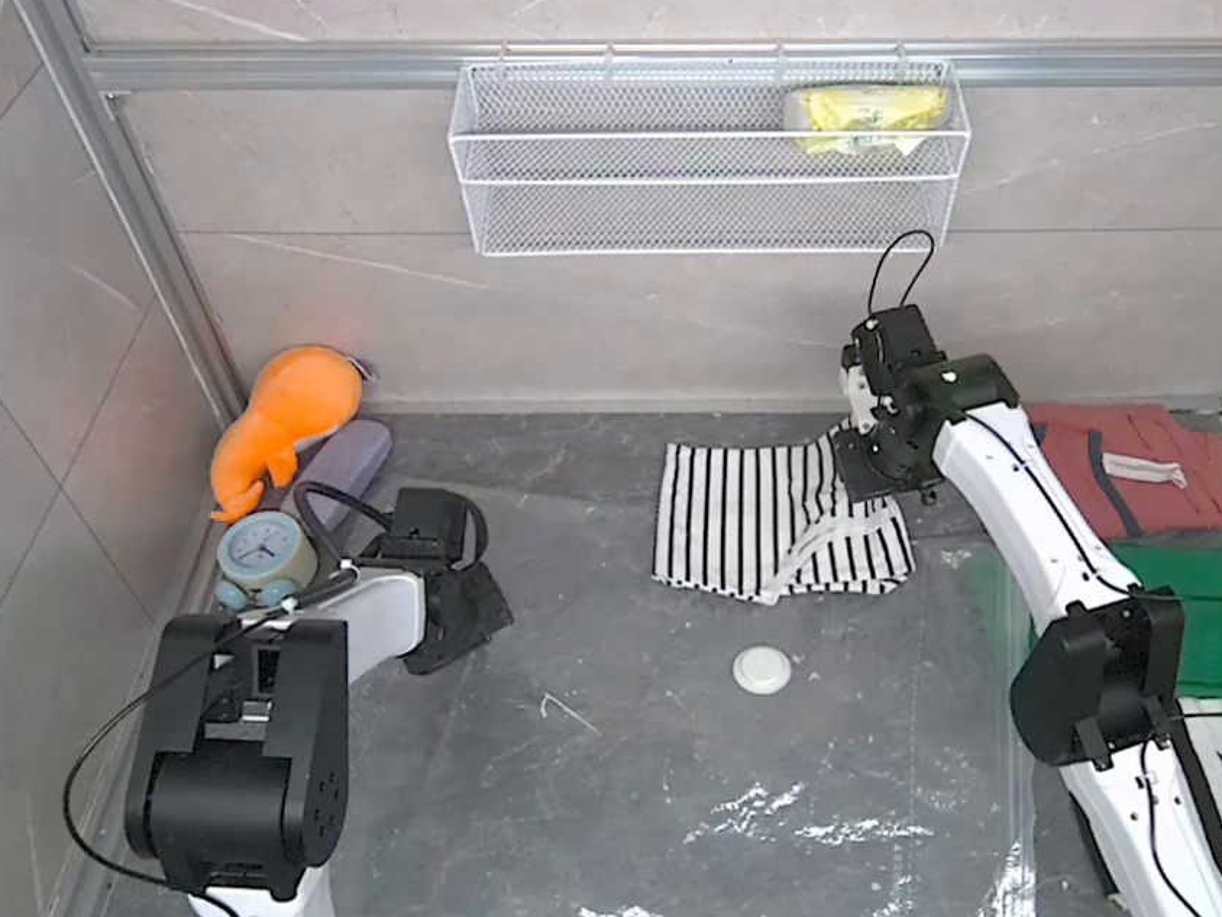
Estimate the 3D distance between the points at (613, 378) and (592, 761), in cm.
47.9
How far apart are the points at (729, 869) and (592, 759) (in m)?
0.155
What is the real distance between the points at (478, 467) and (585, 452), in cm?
12.1
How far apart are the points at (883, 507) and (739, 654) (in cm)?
20.1
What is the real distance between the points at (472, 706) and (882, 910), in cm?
41.0
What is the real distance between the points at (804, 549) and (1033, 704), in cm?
35.6
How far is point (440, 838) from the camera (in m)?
0.905
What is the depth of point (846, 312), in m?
1.165
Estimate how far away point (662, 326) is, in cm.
118.1
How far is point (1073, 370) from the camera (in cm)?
123.8
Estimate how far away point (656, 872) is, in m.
0.889
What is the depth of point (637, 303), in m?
1.159
